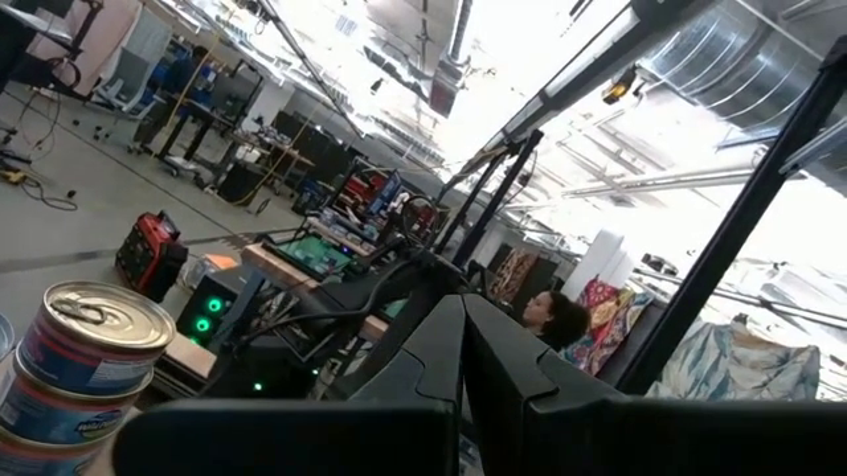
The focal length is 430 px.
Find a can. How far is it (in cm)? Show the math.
Pixel: (98, 337)
Edge pixels: (38, 313), (152, 367)
Size in the image = √((152 - 38)² + (367 - 313)²) = 126 px
Real size ≈ 8.4 cm
Depth = focal length × real size / size in the image = 430 × 8.4 / 126 = 28.7 cm
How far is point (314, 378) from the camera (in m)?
0.510
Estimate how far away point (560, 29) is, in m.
2.852
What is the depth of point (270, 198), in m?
4.955
